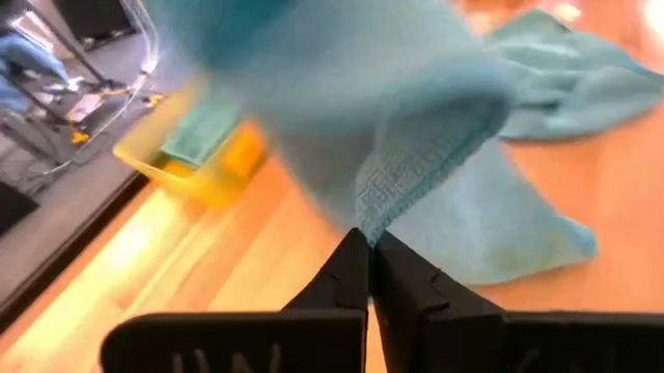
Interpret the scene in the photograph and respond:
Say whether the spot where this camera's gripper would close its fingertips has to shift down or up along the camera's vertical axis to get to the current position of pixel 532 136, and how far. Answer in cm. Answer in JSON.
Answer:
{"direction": "up", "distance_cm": 7.1}

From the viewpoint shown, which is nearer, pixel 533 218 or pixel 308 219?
pixel 533 218

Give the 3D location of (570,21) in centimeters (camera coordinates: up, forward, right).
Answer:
(21.4, 42.1, 29.8)

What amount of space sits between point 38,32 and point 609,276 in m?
4.21

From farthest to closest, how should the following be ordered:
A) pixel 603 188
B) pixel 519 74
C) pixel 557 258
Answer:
1. pixel 519 74
2. pixel 603 188
3. pixel 557 258

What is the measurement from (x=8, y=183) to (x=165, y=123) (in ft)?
9.27

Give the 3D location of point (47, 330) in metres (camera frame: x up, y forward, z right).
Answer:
(-0.153, 0.362, -0.313)

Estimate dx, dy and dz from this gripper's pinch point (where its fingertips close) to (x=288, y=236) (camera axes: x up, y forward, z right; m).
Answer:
(-0.029, 0.234, -0.057)

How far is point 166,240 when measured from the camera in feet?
1.30

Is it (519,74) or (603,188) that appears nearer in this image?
(603,188)

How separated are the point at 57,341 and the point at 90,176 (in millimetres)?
2558

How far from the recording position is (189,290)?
0.34m

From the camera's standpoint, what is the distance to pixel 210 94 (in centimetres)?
48.8

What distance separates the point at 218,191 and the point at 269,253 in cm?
10.8

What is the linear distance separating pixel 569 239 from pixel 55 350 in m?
0.48

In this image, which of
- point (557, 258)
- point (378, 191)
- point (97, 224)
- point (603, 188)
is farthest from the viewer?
point (97, 224)

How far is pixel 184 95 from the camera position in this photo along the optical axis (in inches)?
19.80

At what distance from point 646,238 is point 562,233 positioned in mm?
58

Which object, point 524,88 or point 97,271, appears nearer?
point 524,88

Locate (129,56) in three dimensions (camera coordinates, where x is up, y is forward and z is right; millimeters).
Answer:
(1556, 3870, -2397)

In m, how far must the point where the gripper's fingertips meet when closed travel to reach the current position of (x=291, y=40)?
0.09

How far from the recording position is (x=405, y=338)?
6.6cm

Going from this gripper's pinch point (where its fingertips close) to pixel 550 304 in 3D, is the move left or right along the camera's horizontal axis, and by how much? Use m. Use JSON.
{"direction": "right", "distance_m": 0.141}

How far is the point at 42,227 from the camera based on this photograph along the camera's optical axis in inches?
85.37

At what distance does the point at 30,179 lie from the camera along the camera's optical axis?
98.96 inches

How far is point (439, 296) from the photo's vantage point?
63 mm

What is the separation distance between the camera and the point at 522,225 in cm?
24.8
